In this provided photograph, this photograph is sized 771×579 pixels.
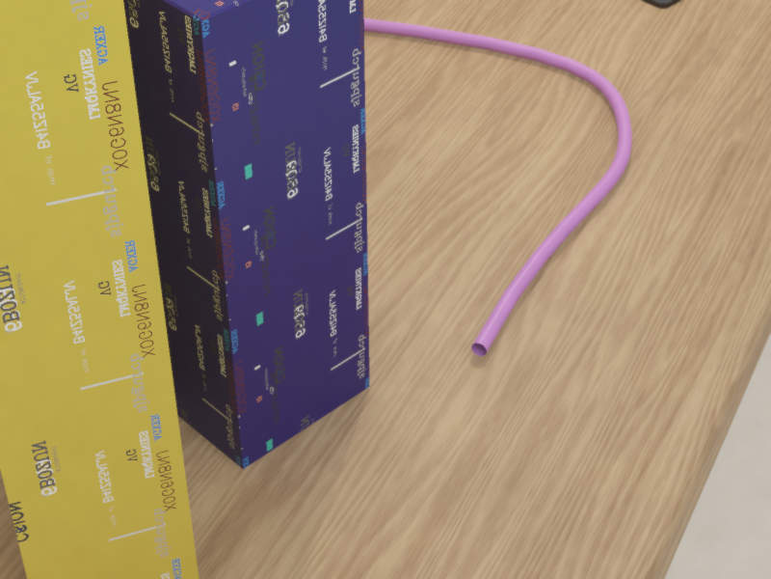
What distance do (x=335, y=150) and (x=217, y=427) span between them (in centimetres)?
12.3

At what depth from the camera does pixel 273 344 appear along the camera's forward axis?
54.4 cm

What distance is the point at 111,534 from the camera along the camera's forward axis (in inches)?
18.63

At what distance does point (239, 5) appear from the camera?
452mm

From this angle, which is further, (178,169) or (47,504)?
(178,169)

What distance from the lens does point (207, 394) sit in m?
0.560

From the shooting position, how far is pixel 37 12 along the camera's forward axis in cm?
35.6

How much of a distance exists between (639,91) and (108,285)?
1.428 feet

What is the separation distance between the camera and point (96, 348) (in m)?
0.425

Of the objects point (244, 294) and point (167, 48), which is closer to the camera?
point (167, 48)

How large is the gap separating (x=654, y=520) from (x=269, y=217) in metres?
0.182

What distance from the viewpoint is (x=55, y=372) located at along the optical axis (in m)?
0.425

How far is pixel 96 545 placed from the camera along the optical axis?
0.474 m

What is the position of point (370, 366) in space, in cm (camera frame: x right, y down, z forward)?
(-0.6, 3.2, 61.3)

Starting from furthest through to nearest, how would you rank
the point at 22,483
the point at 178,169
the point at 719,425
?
1. the point at 719,425
2. the point at 178,169
3. the point at 22,483

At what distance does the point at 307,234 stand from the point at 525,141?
0.795ft

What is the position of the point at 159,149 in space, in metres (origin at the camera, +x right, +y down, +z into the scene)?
(-0.077, -0.048, 0.500)

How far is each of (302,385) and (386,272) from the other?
0.108 m

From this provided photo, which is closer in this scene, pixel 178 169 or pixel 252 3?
pixel 252 3

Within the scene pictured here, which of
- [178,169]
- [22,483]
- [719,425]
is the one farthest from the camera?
[719,425]

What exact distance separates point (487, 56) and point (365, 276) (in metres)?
0.279

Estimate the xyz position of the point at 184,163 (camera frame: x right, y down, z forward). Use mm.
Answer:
(-67, -42, 492)

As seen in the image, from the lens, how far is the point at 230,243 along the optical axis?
0.501 meters
